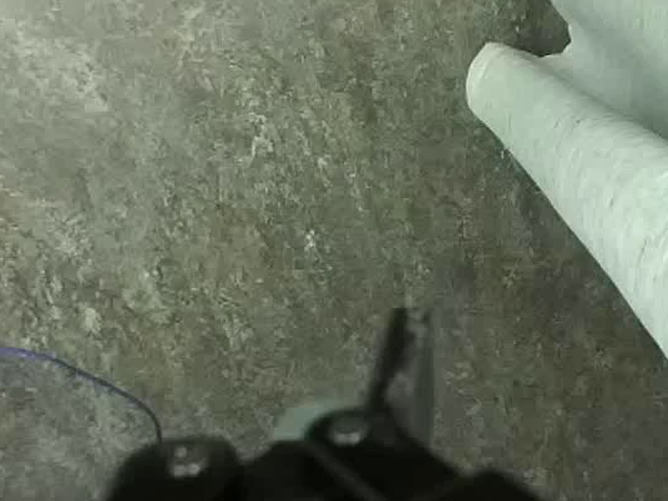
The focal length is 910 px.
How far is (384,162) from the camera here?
1430 mm

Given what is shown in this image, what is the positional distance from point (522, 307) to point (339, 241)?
1.076 ft

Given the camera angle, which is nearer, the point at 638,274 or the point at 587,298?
the point at 638,274

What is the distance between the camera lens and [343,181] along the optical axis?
144.5 cm

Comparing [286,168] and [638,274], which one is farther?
[286,168]

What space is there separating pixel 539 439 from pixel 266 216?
2.065 ft

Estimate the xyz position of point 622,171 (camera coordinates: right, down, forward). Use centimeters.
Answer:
(21.6, -6.0, 66.2)

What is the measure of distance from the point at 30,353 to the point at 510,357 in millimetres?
777

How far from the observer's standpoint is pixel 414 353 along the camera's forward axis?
0.138 metres

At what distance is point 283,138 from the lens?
142.2 cm

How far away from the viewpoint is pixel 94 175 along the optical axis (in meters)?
1.456

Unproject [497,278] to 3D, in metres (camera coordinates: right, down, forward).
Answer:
(0.272, 0.047, 1.501)

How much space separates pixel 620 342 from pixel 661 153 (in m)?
0.949

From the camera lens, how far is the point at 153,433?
163.0 centimetres

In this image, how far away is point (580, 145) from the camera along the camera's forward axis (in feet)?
2.490

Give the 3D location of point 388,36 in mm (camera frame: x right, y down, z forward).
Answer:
(81, -318, 1355)

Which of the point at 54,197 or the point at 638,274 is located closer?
the point at 638,274

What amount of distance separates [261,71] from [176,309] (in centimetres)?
41.7

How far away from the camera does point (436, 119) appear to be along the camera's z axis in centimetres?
140.0

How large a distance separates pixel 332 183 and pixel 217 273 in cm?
23.7

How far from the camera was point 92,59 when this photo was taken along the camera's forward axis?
4.558 ft
